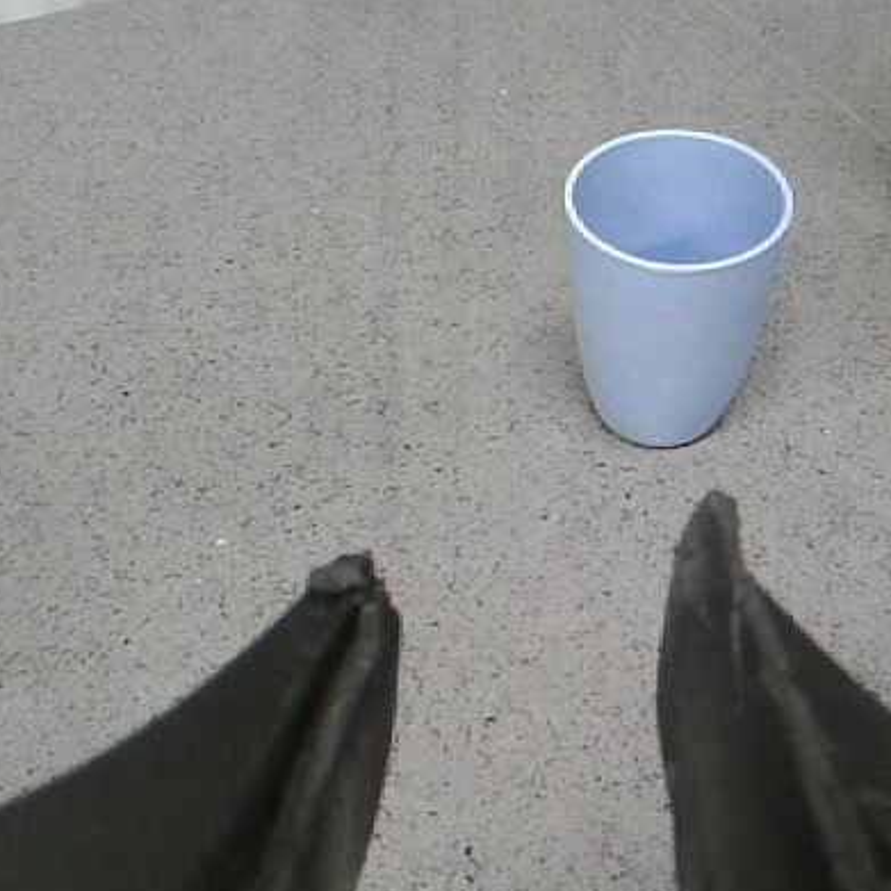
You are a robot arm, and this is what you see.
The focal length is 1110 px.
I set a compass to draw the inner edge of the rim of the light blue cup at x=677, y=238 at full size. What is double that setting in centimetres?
7.3 cm.
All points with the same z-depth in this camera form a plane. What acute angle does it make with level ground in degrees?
41 degrees.
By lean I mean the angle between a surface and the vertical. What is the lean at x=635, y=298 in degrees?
7 degrees.
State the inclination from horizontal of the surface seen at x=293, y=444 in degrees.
0 degrees.
